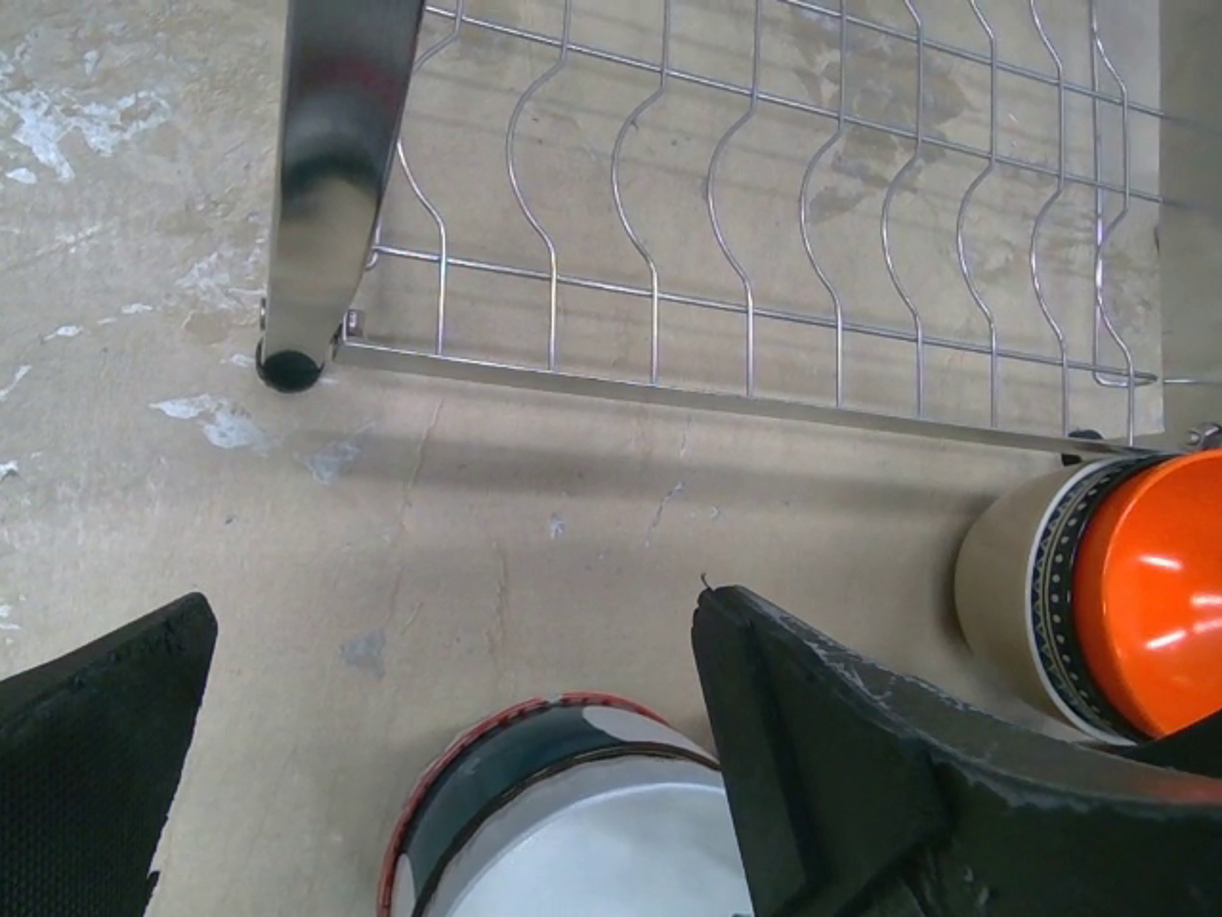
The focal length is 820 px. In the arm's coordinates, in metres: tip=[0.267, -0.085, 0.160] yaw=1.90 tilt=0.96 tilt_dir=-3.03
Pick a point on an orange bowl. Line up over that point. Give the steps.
Orange bowl: at (1192, 549)
Where the gripper would land: (359, 576)
Error right in the picture ≈ 0.312 m
Error up in the picture ≈ 0.012 m
Picture right, in the arm's axes = (cos(yaw), sin(yaw)) = (cos(1.90), sin(1.90)) = (-0.323, 0.946)
Picture up, in the arm's axes = (-sin(yaw), cos(yaw)) = (-0.946, -0.323)
Move = error right · picture right + error up · picture up = 0.312 · (-0.323, 0.946) + 0.012 · (-0.946, -0.323) = (-0.112, 0.291) m
New position = tip + move = (0.267, -0.085) + (-0.112, 0.291) = (0.155, 0.206) m
Distance to move = √((-0.112)² + 0.291²) = 0.312 m
Lined up before the move (within 0.02 m)? 0.312 ≥ 0.02, so no
